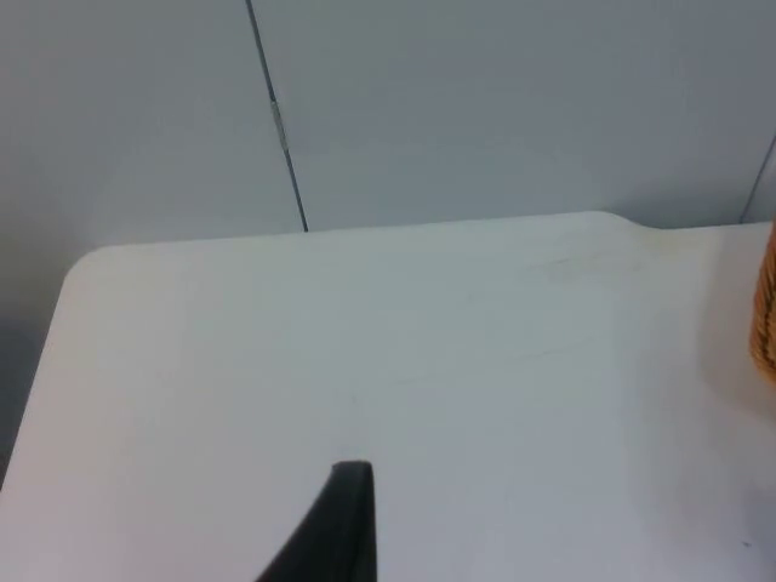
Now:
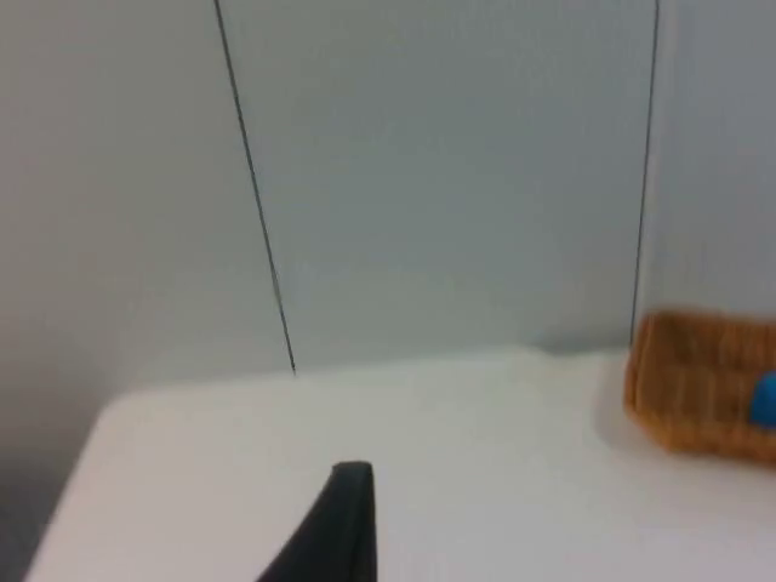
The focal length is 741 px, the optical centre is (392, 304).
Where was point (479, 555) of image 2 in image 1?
[542, 536]
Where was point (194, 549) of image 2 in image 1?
[187, 493]
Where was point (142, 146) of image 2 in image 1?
out of view
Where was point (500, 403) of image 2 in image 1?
[574, 295]
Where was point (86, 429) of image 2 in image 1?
[58, 278]
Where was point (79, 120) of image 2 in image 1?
out of view
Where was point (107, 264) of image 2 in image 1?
[47, 93]
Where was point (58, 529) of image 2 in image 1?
[22, 446]
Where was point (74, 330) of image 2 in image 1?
[19, 172]
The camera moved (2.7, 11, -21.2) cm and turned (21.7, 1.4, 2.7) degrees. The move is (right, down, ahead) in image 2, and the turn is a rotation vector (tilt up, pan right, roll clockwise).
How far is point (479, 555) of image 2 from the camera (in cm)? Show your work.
Same point in image 1: (542, 536)
Lens distortion: small
With the camera's turn undone = (542, 536) rotated by (-21.7, -1.4, -2.7) degrees = (575, 894)
Shift in y = 894 - 555 = 339 px
Pixels from centre = 894 - 304 = 590 px
Depth = (focal length × move down - pixels from centre × move ahead) / shift = (741 × 11 - 590 × (-21.2)) / 339 = (8151 - (-12508)) / 339 = 20659 / 339 = 60.9 cm
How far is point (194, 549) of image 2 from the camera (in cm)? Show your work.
Same point in image 1: (187, 493)
Lens distortion: small
With the camera's turn undone = (187, 493) rotated by (-21.7, -1.4, -2.7) degrees = (142, 859)
Shift in y = 859 - 549 = 310 px
Pixels from centre = 859 - 304 = 555 px
Depth = (focal length × move down - pixels from centre × move ahead) / shift = (741 × 11 - 555 × (-21.2)) / 310 = (8151 - (-11766)) / 310 = 19917 / 310 = 64.2 cm
